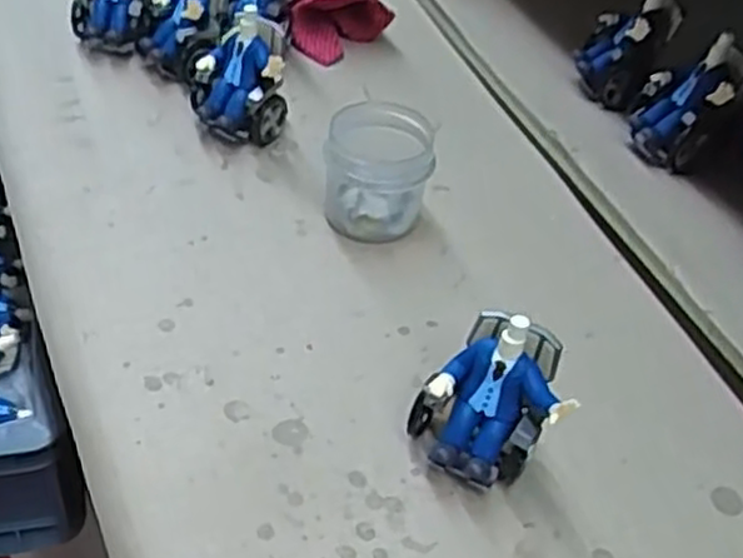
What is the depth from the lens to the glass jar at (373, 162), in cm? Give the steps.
Edge pixels: (380, 102), (380, 242)
Actual size across the view ≈ 6.8 cm
Size in pixels = 242 - 102 = 140 px
Focal length ≈ 870 px
Depth = focal length · actual size / size in pixels = 870 · 6.8 / 140 = 42.3 cm
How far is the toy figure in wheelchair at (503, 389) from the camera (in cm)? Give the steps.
Edge pixels: (549, 332), (439, 468)
Actual size across the view ≈ 6.7 cm
Size in pixels = √((549 - 439)² + (468 - 332)²) = 175 px
Depth = focal length · actual size / size in pixels = 870 · 6.7 / 175 = 33.3 cm
